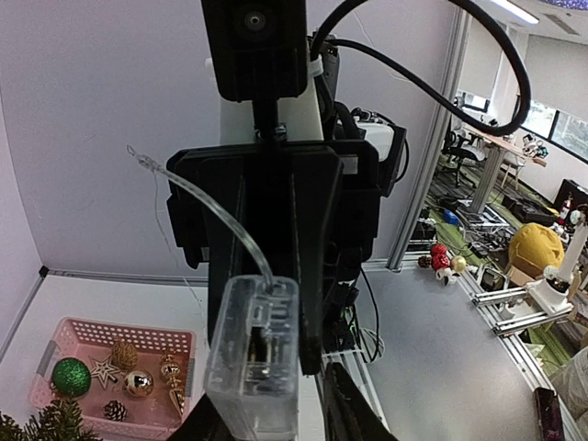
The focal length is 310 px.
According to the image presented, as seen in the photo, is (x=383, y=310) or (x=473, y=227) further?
(x=473, y=227)

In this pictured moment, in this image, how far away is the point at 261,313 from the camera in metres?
0.064

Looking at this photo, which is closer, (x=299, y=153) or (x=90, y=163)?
(x=299, y=153)

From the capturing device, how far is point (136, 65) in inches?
20.54

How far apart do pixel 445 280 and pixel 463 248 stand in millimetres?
2099

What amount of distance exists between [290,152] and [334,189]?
2.8 centimetres

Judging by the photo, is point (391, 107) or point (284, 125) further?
point (391, 107)

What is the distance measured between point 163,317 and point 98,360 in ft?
0.621

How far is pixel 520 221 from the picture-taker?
3.347m

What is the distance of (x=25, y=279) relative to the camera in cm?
62.1

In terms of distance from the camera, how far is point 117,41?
485 millimetres

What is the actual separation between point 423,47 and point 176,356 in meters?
0.847

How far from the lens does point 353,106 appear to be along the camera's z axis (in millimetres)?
647

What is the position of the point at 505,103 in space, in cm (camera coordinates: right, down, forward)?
(381.3, -193.8, 425.0)

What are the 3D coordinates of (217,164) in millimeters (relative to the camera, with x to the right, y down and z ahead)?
(-27, -20, 120)

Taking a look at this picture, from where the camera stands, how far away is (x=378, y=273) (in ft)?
2.908

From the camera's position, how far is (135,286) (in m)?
0.732

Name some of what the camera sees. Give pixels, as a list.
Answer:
- clear box (255,367)
